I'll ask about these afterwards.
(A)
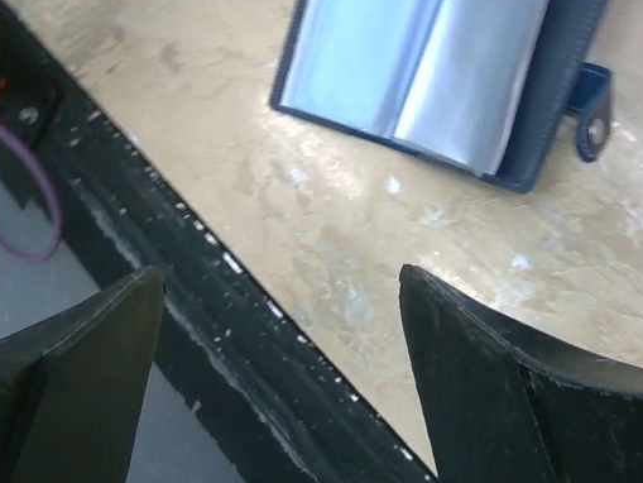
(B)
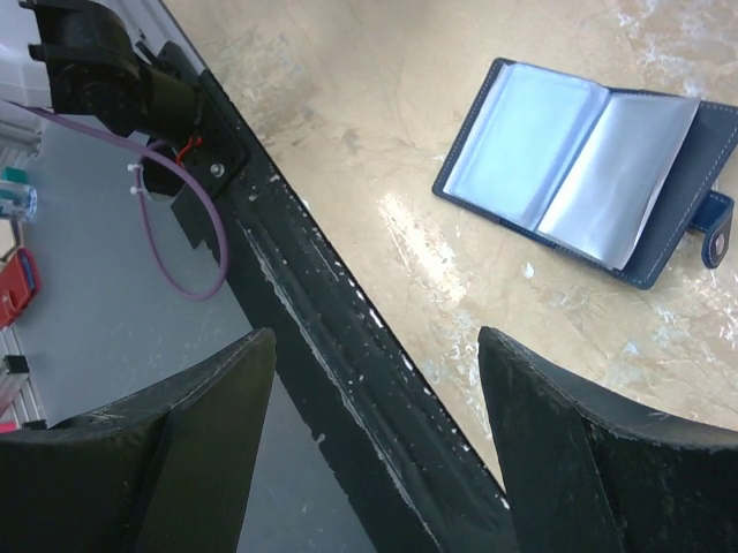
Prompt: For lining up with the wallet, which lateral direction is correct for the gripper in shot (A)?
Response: Right

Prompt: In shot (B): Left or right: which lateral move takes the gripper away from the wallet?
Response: Left

